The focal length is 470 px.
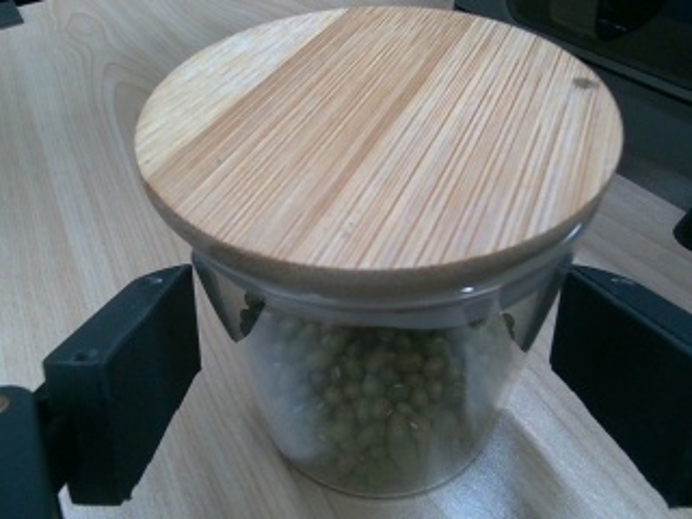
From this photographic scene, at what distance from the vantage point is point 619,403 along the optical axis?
75 millimetres

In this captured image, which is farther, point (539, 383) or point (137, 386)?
point (539, 383)

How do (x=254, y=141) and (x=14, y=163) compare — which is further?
(x=14, y=163)

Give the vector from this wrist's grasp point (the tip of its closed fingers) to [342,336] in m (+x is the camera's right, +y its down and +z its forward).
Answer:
(-0.007, 0.004, -0.048)

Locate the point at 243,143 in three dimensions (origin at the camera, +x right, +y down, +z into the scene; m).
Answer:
(-0.015, -0.016, 0.066)

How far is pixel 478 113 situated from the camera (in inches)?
2.73

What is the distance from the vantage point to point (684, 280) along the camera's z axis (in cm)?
15.5

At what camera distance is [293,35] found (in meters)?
0.090

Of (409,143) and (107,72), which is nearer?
(409,143)

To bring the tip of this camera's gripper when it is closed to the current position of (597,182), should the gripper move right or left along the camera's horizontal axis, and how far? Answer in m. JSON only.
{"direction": "right", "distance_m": 0.024}

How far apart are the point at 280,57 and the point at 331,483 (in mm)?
92

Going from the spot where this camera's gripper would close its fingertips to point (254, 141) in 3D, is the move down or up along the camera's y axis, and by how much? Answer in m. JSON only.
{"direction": "up", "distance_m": 0.023}

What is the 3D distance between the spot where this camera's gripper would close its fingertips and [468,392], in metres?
0.039

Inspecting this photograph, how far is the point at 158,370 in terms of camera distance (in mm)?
72

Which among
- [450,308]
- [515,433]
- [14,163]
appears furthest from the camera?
[14,163]

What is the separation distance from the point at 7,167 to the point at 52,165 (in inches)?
0.86

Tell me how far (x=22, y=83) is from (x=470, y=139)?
0.303 m

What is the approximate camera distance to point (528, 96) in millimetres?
72

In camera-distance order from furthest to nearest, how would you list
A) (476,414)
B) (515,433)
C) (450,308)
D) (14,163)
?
(14,163) → (515,433) → (476,414) → (450,308)

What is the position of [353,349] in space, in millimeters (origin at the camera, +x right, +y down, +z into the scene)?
(1, 13, 67)

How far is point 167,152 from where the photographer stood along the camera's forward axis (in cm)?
6.5

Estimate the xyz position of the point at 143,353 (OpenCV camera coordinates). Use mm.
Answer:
(-29, 14, 67)

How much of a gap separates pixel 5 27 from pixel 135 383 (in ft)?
1.247

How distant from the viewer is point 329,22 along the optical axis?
0.093 metres

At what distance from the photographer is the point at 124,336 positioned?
0.063 metres

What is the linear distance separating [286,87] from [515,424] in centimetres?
10.1

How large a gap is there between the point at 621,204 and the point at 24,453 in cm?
19.7
